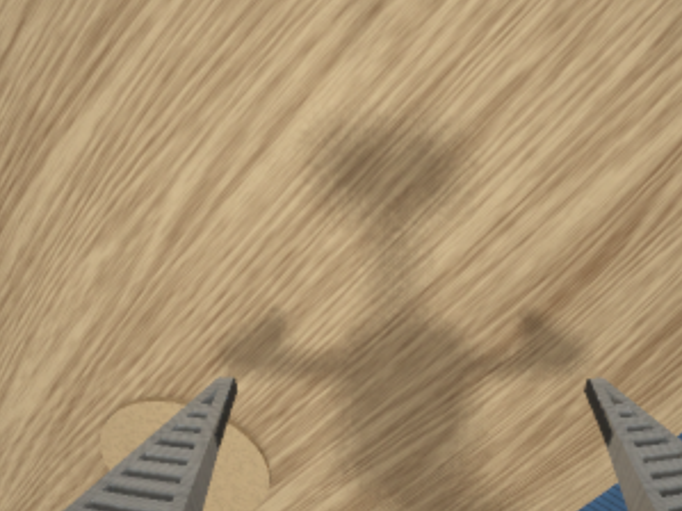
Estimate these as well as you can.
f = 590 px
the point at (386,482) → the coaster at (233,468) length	0.089 m
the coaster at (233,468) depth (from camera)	0.326 m
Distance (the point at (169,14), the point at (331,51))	0.069 m
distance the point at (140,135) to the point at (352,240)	0.105 m
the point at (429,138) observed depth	0.239 m
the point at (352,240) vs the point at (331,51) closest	the point at (331,51)
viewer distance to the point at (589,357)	0.287 m
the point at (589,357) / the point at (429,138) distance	0.147 m
